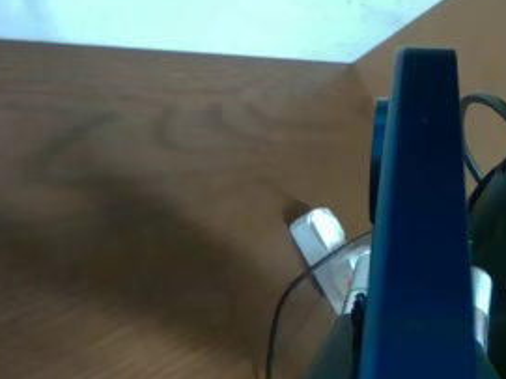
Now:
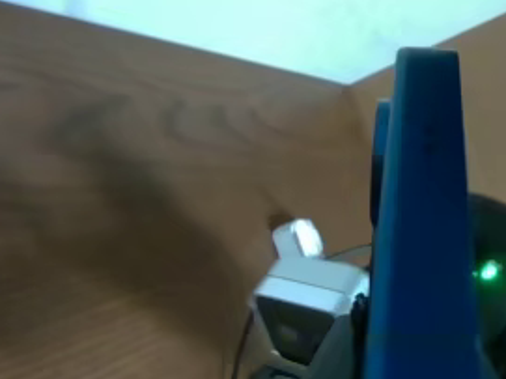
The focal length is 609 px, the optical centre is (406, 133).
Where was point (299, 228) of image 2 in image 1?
[317, 218]
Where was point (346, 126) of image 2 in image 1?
[353, 104]
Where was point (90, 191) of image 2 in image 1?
[83, 217]
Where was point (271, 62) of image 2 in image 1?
[263, 52]
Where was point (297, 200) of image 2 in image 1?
[311, 190]
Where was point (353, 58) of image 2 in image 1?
[349, 35]
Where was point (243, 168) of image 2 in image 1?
[249, 166]
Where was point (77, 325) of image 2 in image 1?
[88, 358]
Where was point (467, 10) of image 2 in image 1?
out of view
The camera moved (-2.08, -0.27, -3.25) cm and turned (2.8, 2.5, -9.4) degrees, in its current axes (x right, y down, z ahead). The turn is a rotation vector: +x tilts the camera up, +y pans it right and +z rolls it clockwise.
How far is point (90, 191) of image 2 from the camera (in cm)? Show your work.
In image 1: (83, 217)
Lens distortion: small
Corrected for the turn = (83, 217) rotated by (-2.8, -2.5, 9.4) degrees = (34, 192)
Shift in x = 34 − 90 = -56 px
Pixels from centre = 34 − 406 = -372 px
Depth = (focal length × move right − pixels from centre × move ahead) / shift = (609 × (-2.08) − (-372) × (-3.25)) / (-56) = (-1266.72 − 1209) / (-56) = -2475.72 / (-56) = 44.2 cm
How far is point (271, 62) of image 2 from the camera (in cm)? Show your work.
In image 1: (263, 52)
Lens distortion: small
Corrected for the turn = (263, 52) rotated by (-2.8, -2.5, 9.4) degrees = (249, 57)
Shift in x = 249 − 271 = -22 px
Pixels from centre = 249 − 406 = -157 px
Depth = (focal length × move right − pixels from centre × move ahead) / shift = (609 × (-2.08) − (-157) × (-3.25)) / (-22) = (-1266.72 − 510.25) / (-22) = -1776.97 / (-22) = 80.8 cm
